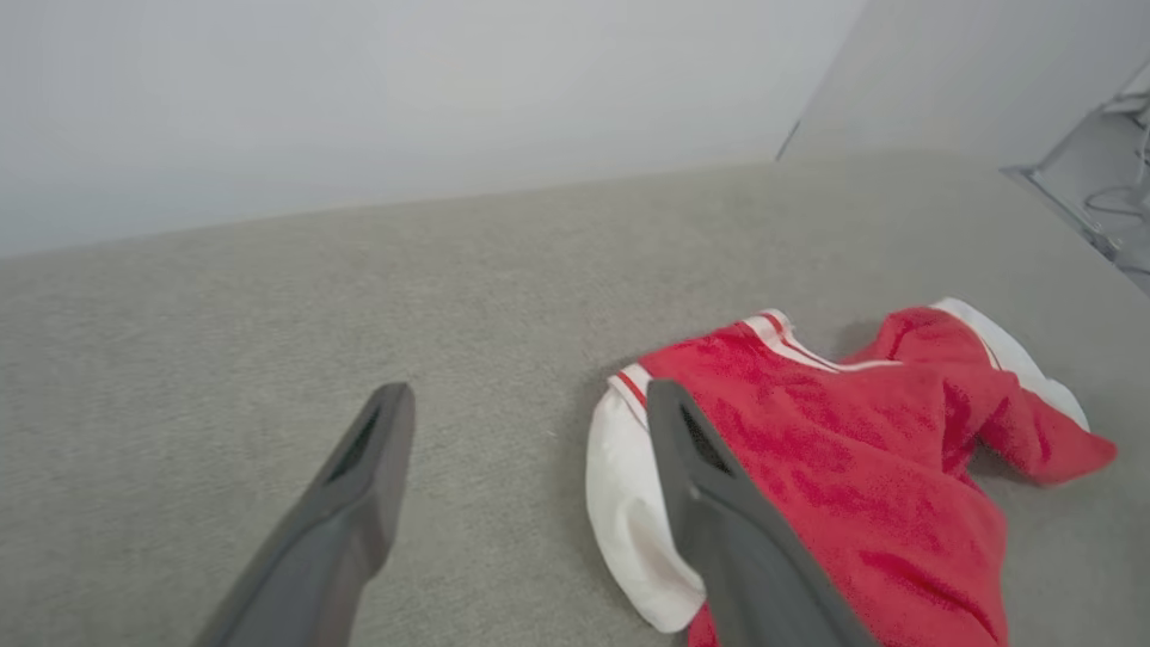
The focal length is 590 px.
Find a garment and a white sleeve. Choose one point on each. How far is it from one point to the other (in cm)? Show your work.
Garment: at (850, 432), depth ≈ 24.8 cm
White sleeve: at (659, 581), depth ≈ 21.6 cm
Difference across the image ≈ 10.1 cm
Depth difference = 24.8 − 21.6 = 3.2 cm
Distance = √(difference across the image² + depth difference²) = √(10.1² + 3.2²) = 10.6 cm
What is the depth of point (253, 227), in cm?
33.9
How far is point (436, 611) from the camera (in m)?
0.223
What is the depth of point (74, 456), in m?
0.237
